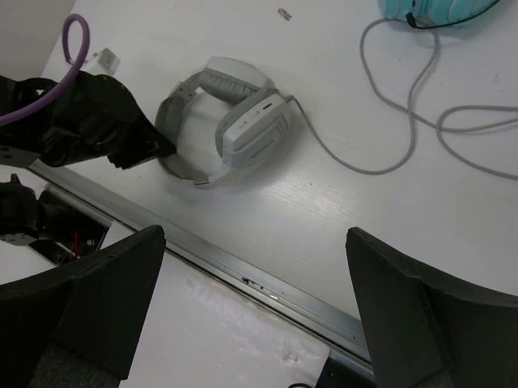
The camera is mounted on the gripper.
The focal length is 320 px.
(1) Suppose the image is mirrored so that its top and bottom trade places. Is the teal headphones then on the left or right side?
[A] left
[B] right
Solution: B
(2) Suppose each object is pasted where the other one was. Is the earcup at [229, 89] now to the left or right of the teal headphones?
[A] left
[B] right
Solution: B
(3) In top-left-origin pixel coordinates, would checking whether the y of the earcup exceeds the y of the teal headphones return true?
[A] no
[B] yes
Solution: B
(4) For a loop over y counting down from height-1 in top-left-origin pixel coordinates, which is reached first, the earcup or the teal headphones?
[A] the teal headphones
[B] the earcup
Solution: B
